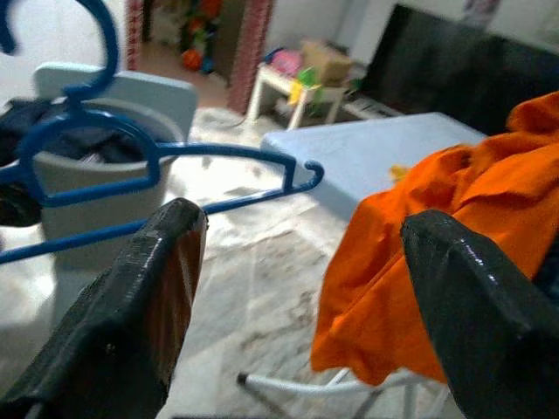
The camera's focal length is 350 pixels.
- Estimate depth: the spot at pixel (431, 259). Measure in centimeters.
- The camera is 8.3 centimeters from the spot at pixel (431, 259).
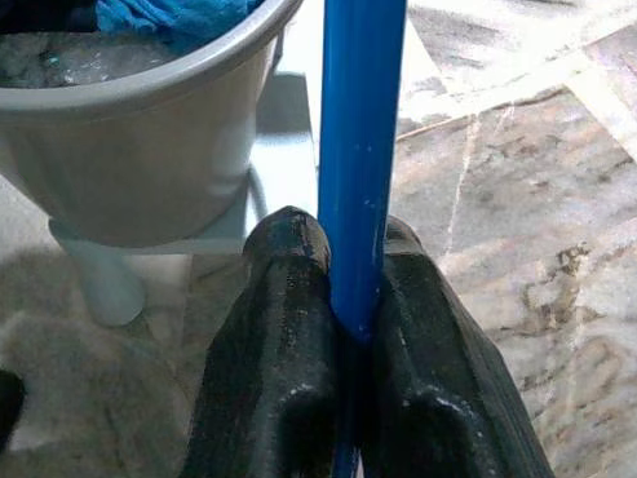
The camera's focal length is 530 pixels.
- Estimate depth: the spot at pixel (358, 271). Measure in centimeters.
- The camera is 6.8 centimeters from the spot at pixel (358, 271).
